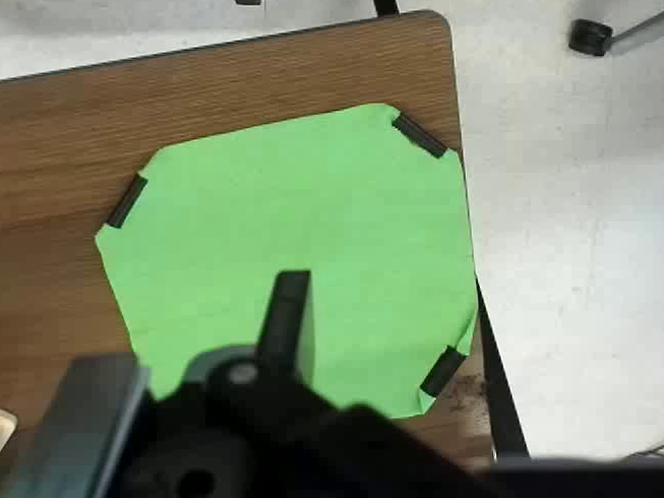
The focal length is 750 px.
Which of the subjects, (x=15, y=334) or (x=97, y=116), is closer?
(x=97, y=116)

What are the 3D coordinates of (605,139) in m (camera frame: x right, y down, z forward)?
(0.470, -0.188, 1.243)

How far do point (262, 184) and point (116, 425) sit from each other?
478 mm

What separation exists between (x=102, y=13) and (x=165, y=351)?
69.1 cm

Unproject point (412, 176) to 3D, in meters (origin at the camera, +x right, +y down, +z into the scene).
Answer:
(0.063, -0.057, 0.575)

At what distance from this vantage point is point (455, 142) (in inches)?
22.31

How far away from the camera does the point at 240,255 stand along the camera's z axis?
0.600 m

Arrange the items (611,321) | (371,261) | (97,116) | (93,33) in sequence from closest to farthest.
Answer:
(97,116)
(371,261)
(93,33)
(611,321)

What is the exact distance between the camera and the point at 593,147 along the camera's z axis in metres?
1.249

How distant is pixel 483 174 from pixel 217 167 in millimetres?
781

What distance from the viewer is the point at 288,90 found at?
54.6 centimetres

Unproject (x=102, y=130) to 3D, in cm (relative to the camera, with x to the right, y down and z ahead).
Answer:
(-16.6, -8.7, 55.5)

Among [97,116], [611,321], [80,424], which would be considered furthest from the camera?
[611,321]

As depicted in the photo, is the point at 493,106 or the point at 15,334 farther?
the point at 493,106

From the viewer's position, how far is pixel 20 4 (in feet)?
3.678

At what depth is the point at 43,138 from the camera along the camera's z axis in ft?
1.830

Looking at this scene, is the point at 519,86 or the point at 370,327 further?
the point at 519,86

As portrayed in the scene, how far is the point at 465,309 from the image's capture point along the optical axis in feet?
2.061

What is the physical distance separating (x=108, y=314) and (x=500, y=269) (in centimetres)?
87.4

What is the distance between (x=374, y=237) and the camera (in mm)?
597

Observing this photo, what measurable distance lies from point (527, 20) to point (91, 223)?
825 mm

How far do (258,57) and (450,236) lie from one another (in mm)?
205

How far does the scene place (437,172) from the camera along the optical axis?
57.3cm
